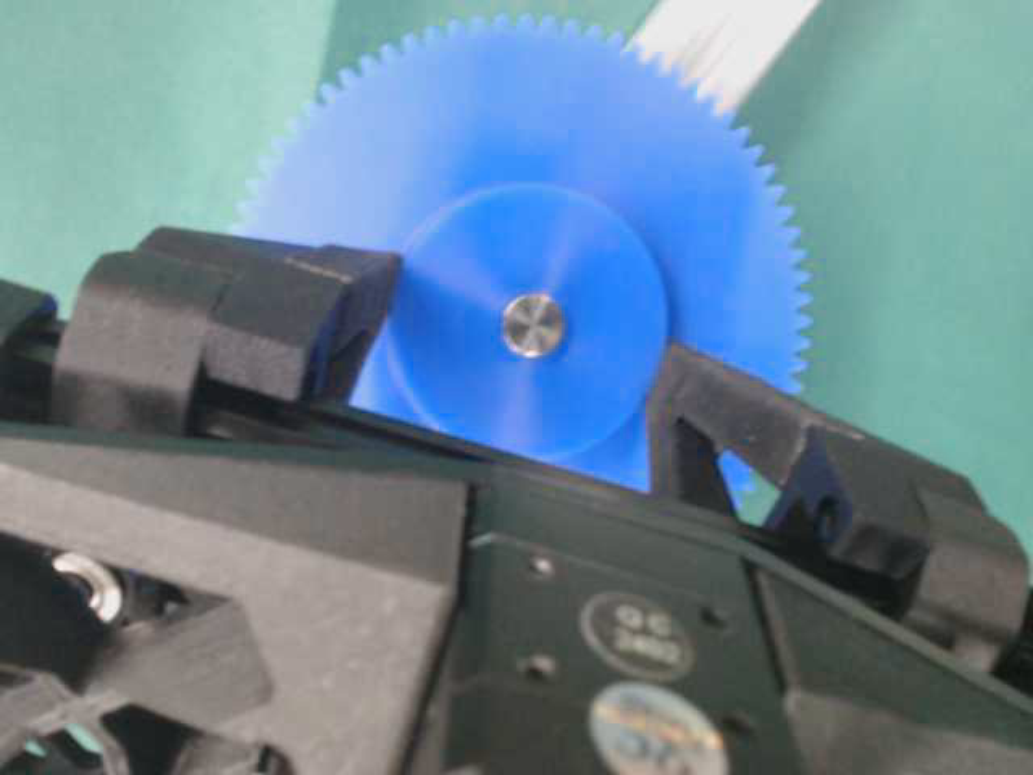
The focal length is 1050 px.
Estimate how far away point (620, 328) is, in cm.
18.5
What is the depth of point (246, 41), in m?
0.238
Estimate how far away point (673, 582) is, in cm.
9.9
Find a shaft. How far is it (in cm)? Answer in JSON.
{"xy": [533, 325], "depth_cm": 18.3}
